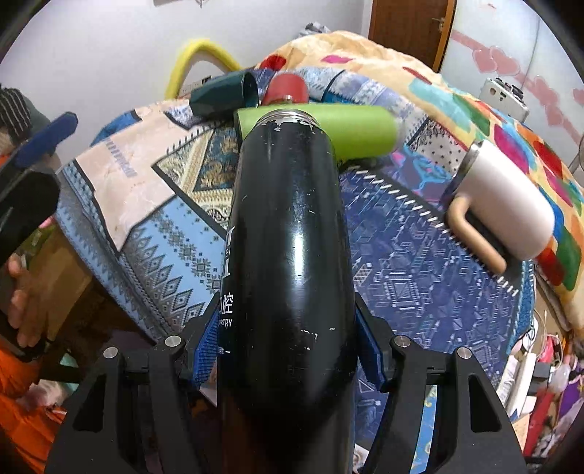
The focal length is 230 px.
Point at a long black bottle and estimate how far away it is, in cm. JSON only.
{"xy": [287, 325], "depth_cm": 7.6}
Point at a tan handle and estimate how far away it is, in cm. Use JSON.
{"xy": [459, 224], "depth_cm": 17.1}
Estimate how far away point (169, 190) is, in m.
0.205
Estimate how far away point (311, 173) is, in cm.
10.7
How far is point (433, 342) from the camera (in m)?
0.131
